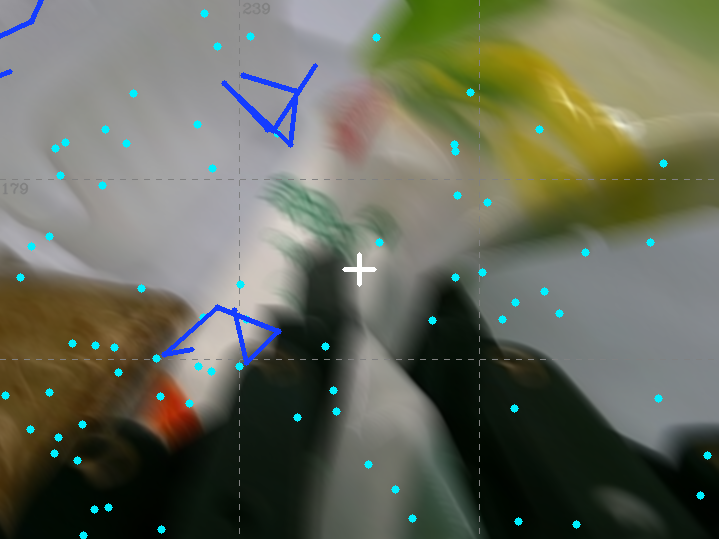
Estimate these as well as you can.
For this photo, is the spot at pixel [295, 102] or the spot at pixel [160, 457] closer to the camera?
the spot at pixel [160, 457]

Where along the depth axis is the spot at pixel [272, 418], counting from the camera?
0.061 m

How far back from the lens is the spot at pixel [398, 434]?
0.071 m

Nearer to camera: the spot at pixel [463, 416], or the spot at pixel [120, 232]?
the spot at pixel [463, 416]

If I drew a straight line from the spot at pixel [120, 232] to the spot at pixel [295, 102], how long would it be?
0.118 m

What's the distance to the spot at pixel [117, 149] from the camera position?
0.154 m

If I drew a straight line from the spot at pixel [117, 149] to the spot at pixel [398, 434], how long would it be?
0.134 m

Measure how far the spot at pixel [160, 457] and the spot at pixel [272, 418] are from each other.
0.015 m

